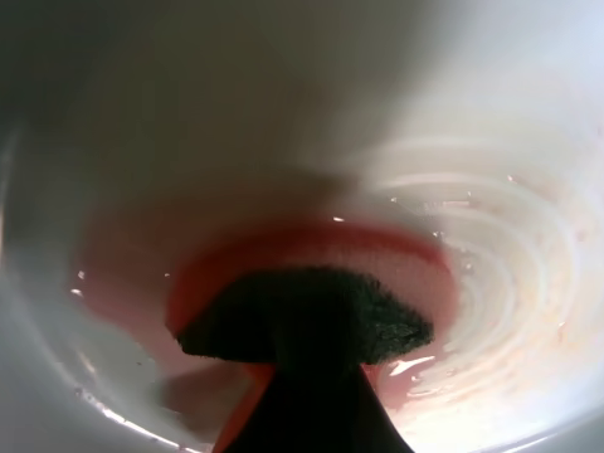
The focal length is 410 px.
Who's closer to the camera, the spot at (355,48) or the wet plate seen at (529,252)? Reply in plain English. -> The spot at (355,48), I think.
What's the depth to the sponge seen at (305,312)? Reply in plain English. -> Around 3.2 inches.
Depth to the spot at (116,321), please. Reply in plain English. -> Looks like 3.7 inches.
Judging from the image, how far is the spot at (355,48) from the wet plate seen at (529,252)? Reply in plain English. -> The distance is about 2.2 inches.
